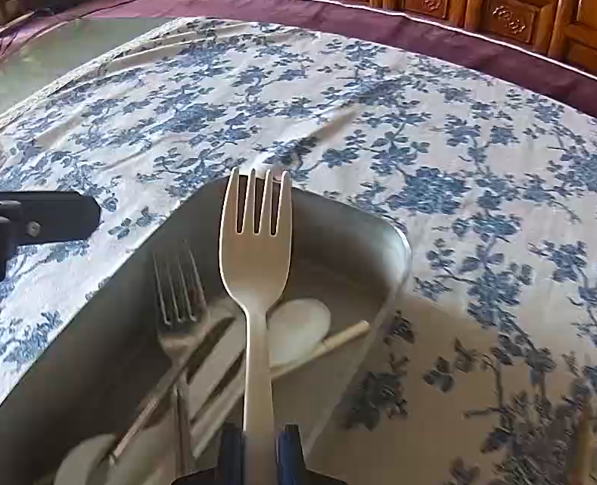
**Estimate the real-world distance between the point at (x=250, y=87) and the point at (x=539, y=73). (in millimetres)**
Close to 681 mm.

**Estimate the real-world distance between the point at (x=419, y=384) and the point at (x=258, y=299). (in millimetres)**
Close to 112 mm.

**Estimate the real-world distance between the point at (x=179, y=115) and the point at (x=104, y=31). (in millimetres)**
Close to 412 mm.

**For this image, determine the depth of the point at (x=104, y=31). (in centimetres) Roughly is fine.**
Somewhere near 69 cm.

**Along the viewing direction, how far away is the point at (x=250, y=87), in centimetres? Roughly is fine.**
Roughly 47 cm.

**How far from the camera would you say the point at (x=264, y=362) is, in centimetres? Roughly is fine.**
Somewhere near 14 cm.

